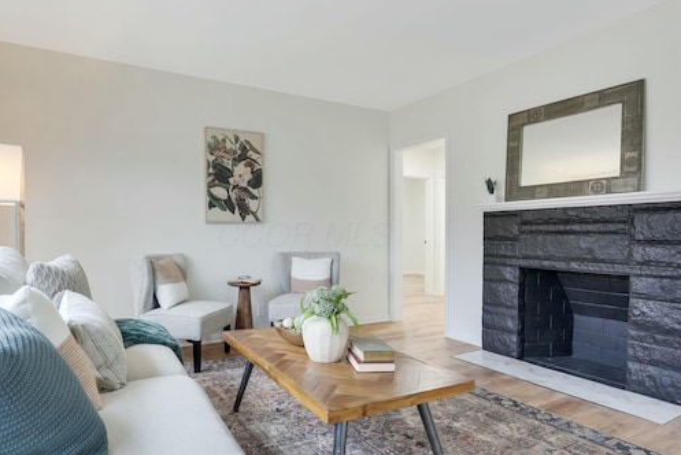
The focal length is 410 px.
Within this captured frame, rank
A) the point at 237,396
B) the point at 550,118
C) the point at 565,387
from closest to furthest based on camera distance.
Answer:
1. the point at 237,396
2. the point at 565,387
3. the point at 550,118

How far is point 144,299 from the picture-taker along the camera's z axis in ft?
10.3

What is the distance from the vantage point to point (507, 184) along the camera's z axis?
3.73 metres

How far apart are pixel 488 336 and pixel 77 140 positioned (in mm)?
3902

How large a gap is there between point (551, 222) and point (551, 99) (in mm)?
995

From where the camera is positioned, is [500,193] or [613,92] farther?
[500,193]

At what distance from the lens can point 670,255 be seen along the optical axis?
273cm

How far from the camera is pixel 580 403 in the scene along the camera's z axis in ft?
8.65

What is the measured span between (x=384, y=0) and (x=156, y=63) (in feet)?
6.66

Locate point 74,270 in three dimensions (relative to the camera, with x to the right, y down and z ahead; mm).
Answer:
(-1446, 235, 2110)

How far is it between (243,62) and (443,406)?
3.05 metres

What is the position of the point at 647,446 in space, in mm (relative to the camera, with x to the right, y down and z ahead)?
(1481, 1065, 2129)

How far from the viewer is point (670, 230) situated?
8.94 ft

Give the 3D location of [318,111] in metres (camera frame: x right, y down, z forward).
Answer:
(-0.25, -1.27, 4.52)

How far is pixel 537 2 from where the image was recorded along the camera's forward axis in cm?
278

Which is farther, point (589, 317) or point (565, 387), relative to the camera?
point (589, 317)

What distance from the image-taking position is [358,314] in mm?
4737

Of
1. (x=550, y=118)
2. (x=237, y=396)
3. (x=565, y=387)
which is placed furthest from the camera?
(x=550, y=118)

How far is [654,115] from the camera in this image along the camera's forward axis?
2.92 meters

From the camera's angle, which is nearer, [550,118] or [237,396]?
[237,396]

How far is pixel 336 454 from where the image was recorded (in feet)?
4.75

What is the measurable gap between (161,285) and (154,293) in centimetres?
9

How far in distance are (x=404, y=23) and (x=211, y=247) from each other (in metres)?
2.50
